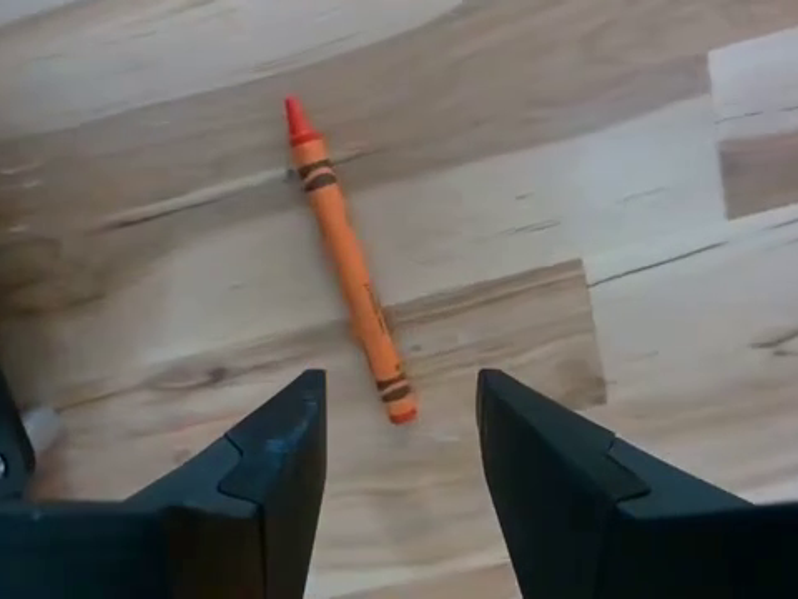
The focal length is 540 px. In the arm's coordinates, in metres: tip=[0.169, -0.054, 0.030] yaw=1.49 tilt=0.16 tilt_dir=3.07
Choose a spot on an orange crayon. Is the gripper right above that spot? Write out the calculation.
Orange crayon: pixel (349, 287)
Where the gripper would land: (396, 345)
Offset right in the image ≈ -0.012 m
Offset up in the image ≈ 0.017 m
Image right, in the arm's axes = (cos(yaw), sin(yaw)) = (cos(1.49), sin(1.49)) = (0.081, 0.997)
Image up, in the arm's axes = (-sin(yaw), cos(yaw)) = (-0.997, 0.081)
Move = offset right × image right + offset up × image up = -0.012 × (0.081, 0.997) + 0.017 × (-0.997, 0.081) = (-0.018, -0.011) m
Goal = tip + move = (0.169, -0.054) + (-0.018, -0.011) = (0.151, -0.065) m
Length of the move = √((-0.018)² + (-0.011)²) = 0.021 m
Lined up (within 0.02 m)? 0.021 ≥ 0.02, so no
